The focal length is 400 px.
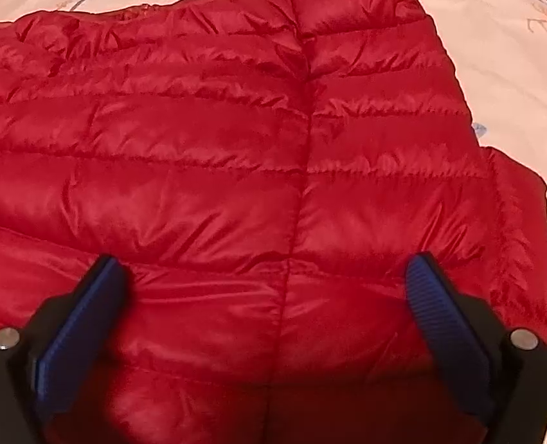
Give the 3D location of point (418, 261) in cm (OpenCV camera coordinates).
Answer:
(4.1, 1.2, 10.8)

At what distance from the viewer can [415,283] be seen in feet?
0.356

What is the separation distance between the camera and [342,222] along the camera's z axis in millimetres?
120

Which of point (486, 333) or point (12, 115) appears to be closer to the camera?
point (486, 333)

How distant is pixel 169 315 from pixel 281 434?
0.047m

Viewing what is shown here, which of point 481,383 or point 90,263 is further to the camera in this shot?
point 90,263

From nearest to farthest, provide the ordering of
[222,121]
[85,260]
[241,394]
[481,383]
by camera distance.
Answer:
[481,383] → [241,394] → [85,260] → [222,121]

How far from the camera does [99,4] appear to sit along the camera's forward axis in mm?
401

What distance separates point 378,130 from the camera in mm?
140

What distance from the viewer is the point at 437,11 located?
0.326 m

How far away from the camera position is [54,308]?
0.085 metres

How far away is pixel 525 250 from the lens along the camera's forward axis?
11.4cm

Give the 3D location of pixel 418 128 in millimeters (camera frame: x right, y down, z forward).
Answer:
(55, -34, 140)

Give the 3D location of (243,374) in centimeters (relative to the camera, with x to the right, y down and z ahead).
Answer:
(-0.8, 4.2, 10.3)

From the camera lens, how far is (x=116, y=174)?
0.129 m

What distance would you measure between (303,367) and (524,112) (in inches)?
9.54

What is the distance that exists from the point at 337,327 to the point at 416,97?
0.328 ft

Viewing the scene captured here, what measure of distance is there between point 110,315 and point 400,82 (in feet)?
0.471

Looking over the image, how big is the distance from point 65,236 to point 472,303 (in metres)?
0.126

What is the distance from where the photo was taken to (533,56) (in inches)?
10.78

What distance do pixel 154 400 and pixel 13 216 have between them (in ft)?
0.279

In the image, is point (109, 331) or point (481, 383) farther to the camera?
point (109, 331)

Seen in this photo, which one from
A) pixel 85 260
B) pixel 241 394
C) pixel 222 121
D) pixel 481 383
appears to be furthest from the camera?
pixel 222 121
